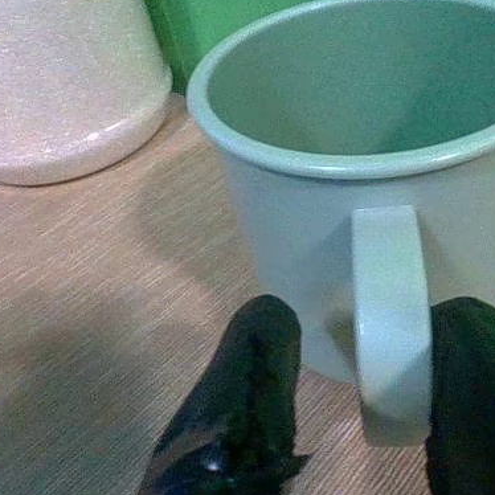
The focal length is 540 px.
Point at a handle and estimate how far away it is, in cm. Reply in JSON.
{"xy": [391, 319], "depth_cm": 8.7}
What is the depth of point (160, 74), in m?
0.27
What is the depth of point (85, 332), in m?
0.19
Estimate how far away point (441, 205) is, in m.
0.11
